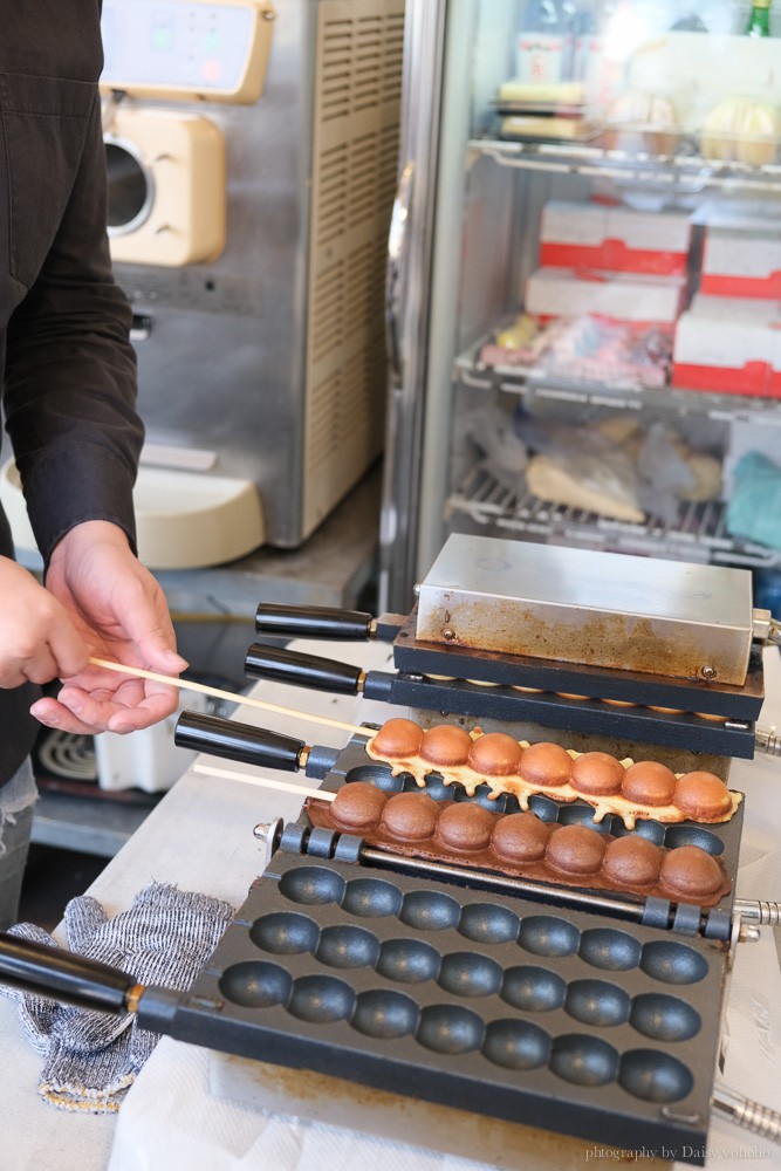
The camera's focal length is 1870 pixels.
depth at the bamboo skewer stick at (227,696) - 120.5 centimeters
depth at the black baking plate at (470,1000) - 99.7 centimeters
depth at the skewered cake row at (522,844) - 110.8 centimeters
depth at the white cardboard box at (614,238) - 216.2 centimeters
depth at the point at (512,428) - 230.2 centimeters
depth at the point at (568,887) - 108.9 centimeters
